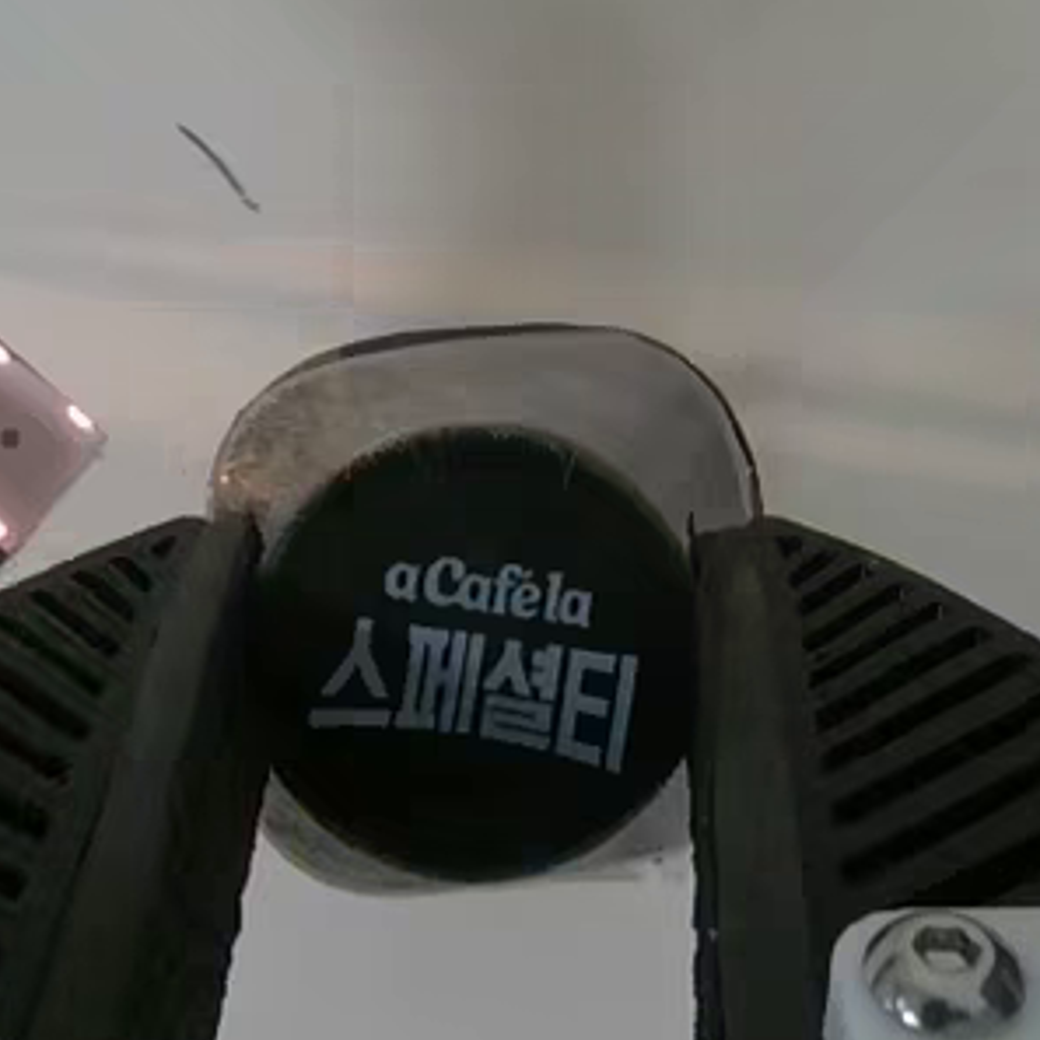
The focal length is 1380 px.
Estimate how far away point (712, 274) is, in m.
0.28
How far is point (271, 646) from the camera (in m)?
0.11
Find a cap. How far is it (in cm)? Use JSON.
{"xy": [474, 810], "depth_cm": 11.1}
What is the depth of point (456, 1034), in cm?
27.5
